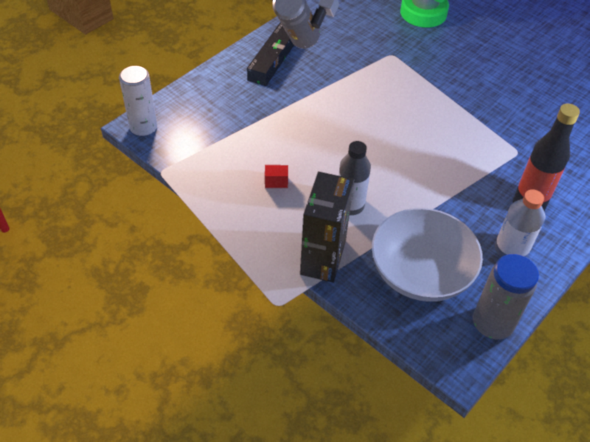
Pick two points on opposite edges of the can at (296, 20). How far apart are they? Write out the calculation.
Actual size ~ 5.1 cm
Edge pixels: (284, 27), (311, 13)
Size in the image = sqrt((311 - 284)**2 + (27 - 13)**2) = 30 px
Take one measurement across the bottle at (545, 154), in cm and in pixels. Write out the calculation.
Actual size ~ 5.9 cm
Edge pixels: (532, 149), (566, 163)
Size in the image = sqrt((566 - 532)**2 + (163 - 149)**2) = 37 px
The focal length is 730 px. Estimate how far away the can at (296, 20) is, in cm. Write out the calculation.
Distance = focal length * actual size / size in the image = 730 * 5.1 / 30 = 124.1 cm
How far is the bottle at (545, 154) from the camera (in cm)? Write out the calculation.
Distance = focal length * actual size / size in the image = 730 * 5.9 / 37 = 116.4 cm
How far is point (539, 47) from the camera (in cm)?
160.9
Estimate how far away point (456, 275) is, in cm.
120.9
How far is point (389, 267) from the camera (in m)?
1.216
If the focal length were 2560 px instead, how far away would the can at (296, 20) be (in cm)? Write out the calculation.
Distance = focal length * actual size / size in the image = 2560 * 5.1 / 30 = 435.2 cm
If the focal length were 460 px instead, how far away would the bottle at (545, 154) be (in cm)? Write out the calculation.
Distance = focal length * actual size / size in the image = 460 * 5.9 / 37 = 73.4 cm
